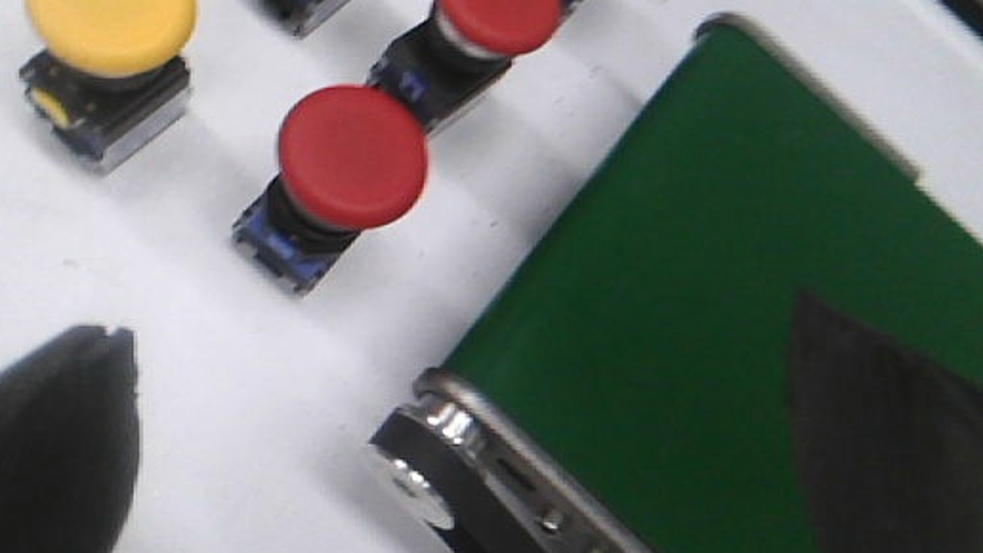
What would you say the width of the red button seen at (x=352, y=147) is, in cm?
I'd estimate 3.7 cm.
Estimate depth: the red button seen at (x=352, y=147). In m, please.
Maybe 0.231 m.
